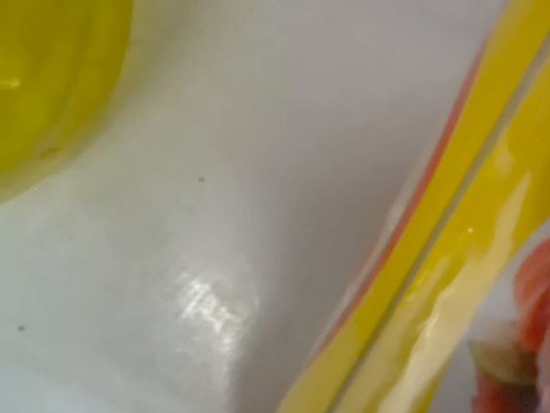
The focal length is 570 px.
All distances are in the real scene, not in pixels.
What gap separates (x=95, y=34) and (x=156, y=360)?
0.190ft

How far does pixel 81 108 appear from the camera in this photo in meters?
0.116

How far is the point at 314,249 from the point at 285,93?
28 millimetres

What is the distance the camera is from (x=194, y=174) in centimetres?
11.4

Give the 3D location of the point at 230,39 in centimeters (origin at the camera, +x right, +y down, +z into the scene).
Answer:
(-0.7, -2.8, 10.8)

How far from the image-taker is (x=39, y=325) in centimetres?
12.7

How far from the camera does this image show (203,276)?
0.384 ft

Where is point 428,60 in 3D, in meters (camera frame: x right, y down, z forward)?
(0.028, -0.025, 0.099)

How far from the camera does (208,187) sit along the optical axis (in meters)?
0.114

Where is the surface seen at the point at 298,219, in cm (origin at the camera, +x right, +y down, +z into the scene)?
(0.5, 0.2, 11.0)

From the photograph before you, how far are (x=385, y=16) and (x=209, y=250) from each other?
53 mm

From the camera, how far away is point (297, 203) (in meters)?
0.110

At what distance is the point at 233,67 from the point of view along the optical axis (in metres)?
0.109

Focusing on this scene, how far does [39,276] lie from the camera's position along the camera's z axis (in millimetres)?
126

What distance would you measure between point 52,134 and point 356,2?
0.196 feet

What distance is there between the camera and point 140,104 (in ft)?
0.377
